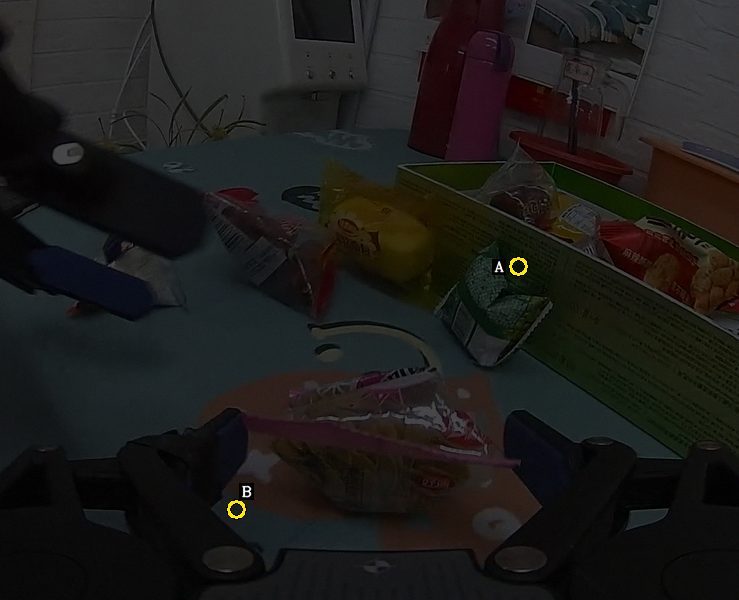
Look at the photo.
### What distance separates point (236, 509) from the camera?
0.157 m

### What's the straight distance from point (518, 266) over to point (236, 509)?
0.185 m

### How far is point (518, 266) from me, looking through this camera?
0.258 m

